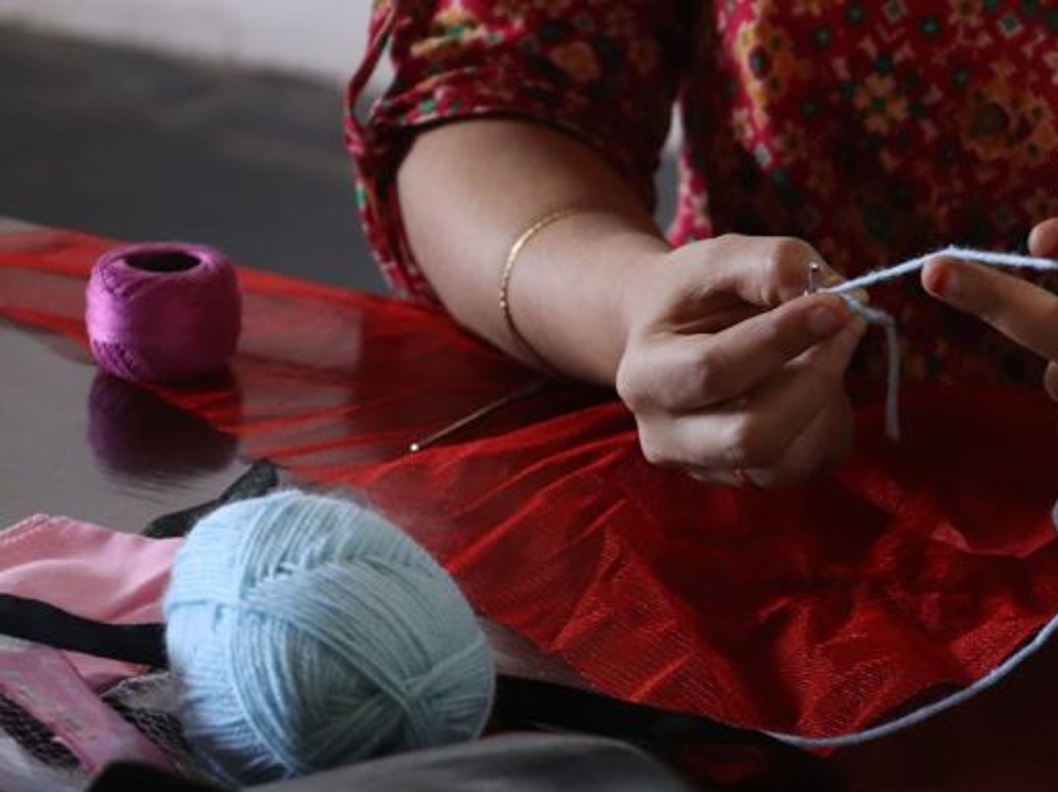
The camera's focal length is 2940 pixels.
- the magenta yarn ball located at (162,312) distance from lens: 39.9 inches
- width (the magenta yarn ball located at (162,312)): 2.1 inches
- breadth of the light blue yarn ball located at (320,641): 3.6 inches
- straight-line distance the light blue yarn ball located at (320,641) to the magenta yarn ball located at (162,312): 10.1 inches
